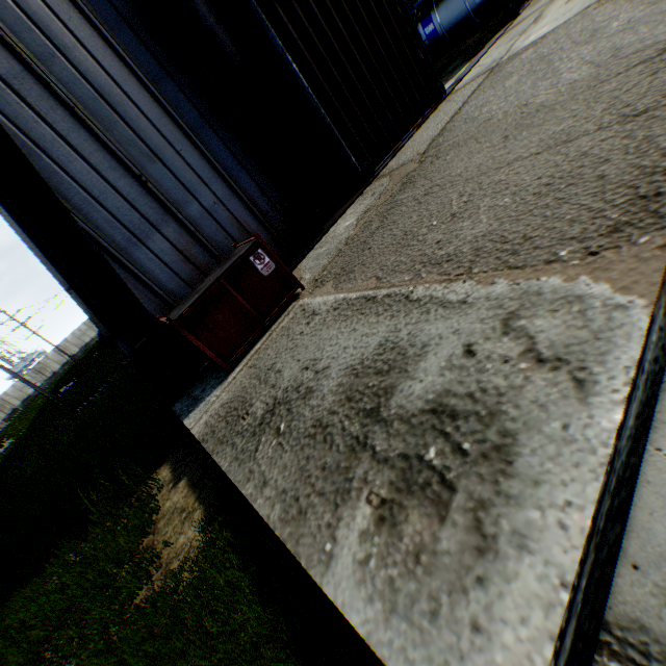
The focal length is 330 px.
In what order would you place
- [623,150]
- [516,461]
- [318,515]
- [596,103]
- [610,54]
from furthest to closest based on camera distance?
[610,54] > [596,103] > [623,150] > [318,515] > [516,461]

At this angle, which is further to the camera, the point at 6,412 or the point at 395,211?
the point at 6,412

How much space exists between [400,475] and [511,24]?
54.4 feet

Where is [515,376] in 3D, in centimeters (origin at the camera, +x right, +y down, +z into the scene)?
(115, 27, 210)

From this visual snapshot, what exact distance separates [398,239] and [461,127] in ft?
12.7

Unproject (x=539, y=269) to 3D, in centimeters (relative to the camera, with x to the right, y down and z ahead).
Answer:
(163, -50, 262)

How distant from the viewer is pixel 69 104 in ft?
17.2

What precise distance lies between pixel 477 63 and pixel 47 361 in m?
68.7

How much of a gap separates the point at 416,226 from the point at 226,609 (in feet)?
15.9

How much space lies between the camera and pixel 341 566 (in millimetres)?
1945

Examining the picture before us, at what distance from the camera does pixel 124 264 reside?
574cm

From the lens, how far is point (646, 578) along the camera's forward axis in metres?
1.54

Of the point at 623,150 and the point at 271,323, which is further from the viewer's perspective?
the point at 271,323

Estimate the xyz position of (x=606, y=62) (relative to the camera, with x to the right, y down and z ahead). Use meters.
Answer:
(4.14, -4.09, 5.05)

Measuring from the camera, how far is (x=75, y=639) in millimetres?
4137

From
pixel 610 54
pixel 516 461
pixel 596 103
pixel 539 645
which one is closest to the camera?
pixel 539 645

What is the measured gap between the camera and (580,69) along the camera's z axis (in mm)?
5312

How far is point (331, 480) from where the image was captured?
2.45m

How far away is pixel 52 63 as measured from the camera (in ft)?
16.8

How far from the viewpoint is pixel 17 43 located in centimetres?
489

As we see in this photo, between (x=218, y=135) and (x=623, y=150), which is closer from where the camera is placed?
(x=623, y=150)

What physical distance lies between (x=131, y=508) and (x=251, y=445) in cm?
341

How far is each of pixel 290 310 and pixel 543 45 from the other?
8128 millimetres
